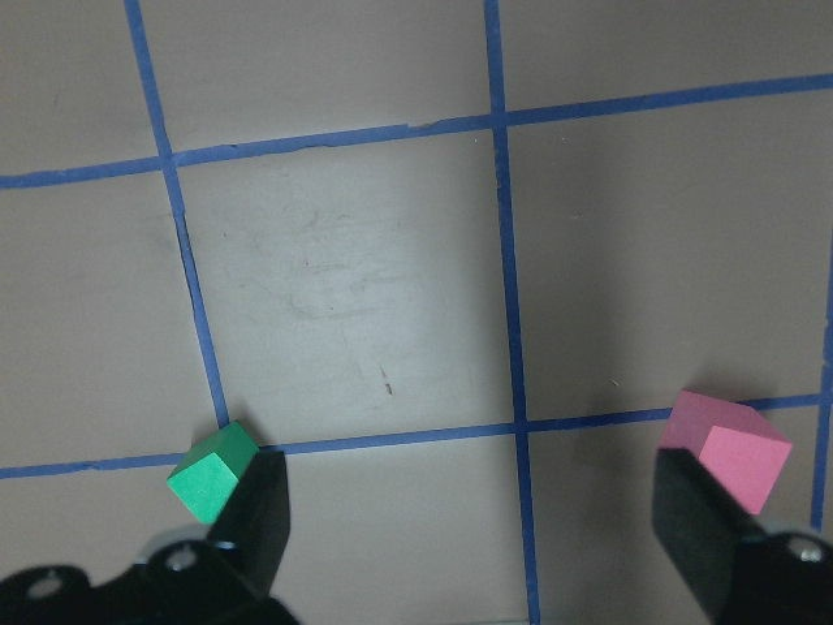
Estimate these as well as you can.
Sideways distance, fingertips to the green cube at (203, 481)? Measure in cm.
left 18.2 cm
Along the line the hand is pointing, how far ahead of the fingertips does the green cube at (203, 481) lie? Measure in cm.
26.3 cm
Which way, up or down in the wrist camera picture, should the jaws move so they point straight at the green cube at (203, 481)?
down
